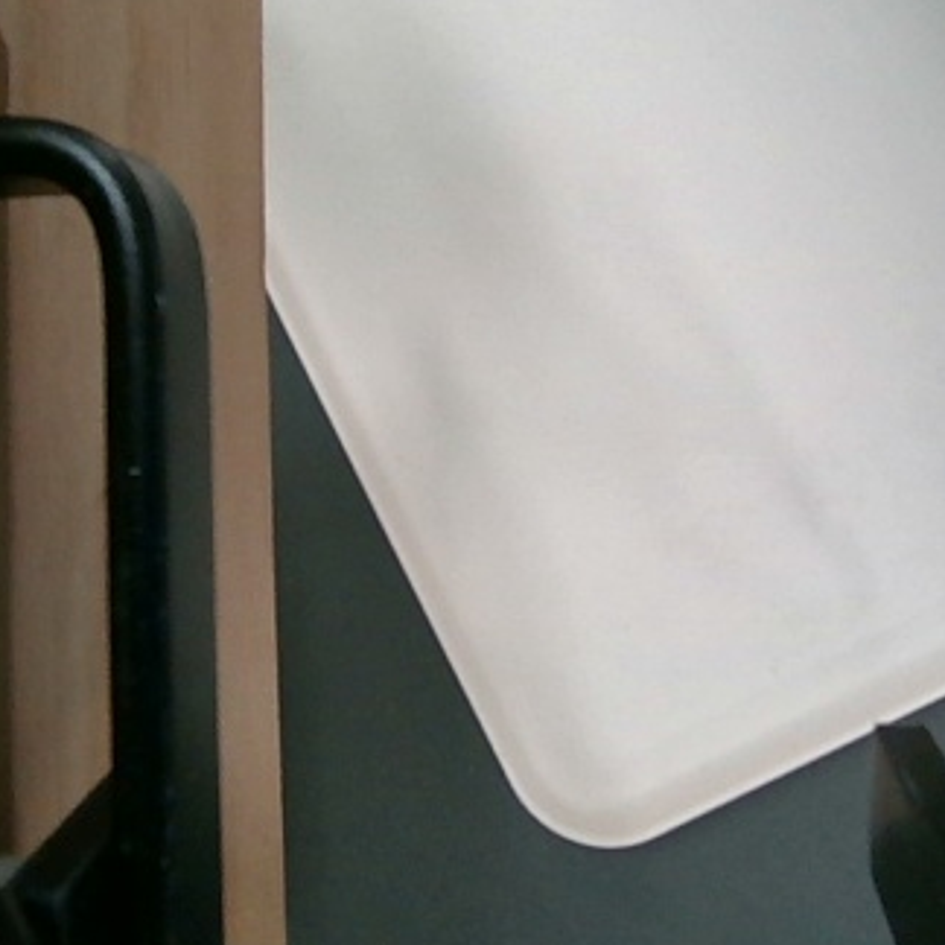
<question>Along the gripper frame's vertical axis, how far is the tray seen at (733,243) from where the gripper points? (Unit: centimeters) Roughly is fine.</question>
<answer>6 cm up.</answer>
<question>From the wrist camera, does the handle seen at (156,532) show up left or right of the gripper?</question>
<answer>Left.</answer>
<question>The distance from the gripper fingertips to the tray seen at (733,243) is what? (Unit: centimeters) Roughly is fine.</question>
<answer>About 25 cm.</answer>
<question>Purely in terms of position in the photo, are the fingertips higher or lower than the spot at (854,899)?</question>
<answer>Higher.</answer>
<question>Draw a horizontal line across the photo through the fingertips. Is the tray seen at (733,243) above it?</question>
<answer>Yes.</answer>
